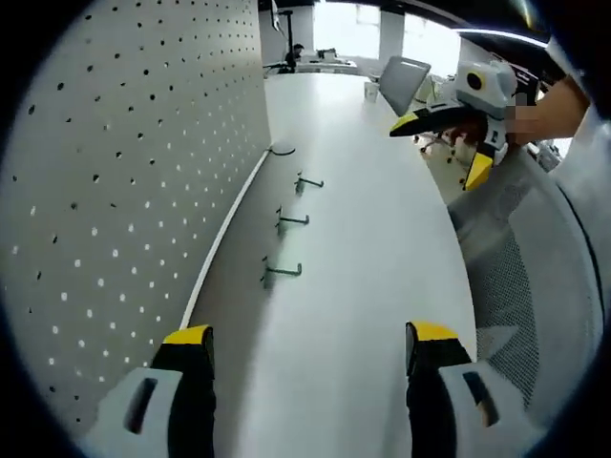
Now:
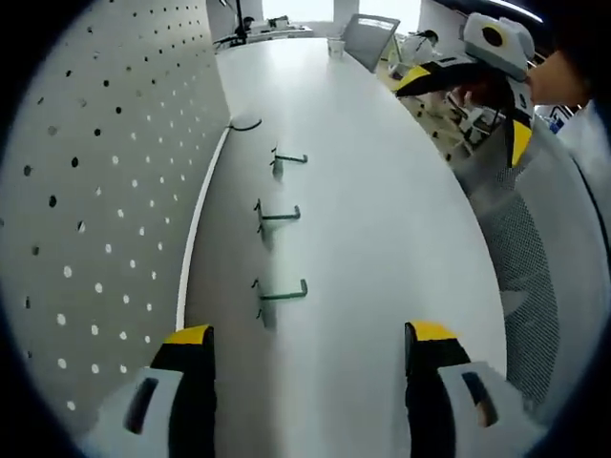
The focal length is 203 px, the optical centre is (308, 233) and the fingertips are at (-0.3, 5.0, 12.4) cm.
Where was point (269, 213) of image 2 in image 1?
[286, 216]
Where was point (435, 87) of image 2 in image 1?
[422, 129]
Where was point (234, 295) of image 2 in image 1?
[247, 264]
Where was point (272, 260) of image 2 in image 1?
[281, 247]
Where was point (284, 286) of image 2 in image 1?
[285, 265]
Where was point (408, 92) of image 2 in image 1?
[398, 133]
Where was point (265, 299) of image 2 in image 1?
[270, 271]
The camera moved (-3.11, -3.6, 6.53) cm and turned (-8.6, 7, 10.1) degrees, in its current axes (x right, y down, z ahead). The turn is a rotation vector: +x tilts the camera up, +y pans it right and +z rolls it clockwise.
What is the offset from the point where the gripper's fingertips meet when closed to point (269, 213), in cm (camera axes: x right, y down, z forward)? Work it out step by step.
In image 1: (286, 216)
Lens distortion: small
Without the rotation = (286, 216) rotated by (8.6, -7, -10.1) degrees = (254, 191)
Shift in y = 191 − 213 = -22 px
Pixels from centre = 191 − 233 = -42 px
Depth = (focal length × move down − pixels from centre × move ahead) ÷ shift = (203 × (-3.6) − (-42) × 6.53) ÷ (-22) = (-730.8 − (-274.26)) ÷ (-22) = -456.54 ÷ (-22) = 20.8 cm
Right of the camera = (x − centre x) × depth ÷ focal length = (269 − 308) × 20.8 ÷ 203 = -4.0 cm
Down from the camera = (y − centre y) × depth ÷ focal length = (213 − 233) × 20.8 ÷ 203 = -2.0 cm
From the fingertips = (right, down, depth) − fingertips = (-4.0, -2.0, 20.8) − (-0.3, 5.0, 12.4) = (-3.7, -7.0, 8.4) cm
Between the fingers? no
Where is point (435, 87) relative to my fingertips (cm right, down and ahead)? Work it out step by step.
In image 1: (422, 129)
Lens distortion: too large to triangulate
Depth ≈ 13.9 cm
Right of the camera ≈ 13.5 cm
Down from the camera ≈ -15.5 cm
From the fingertips = (right, down, depth) − fingertips = (13.5, -15.5, 13.9) − (-0.3, 5.0, 12.4) = (13.8, -20.5, 1.5) cm
Between the fingers? no
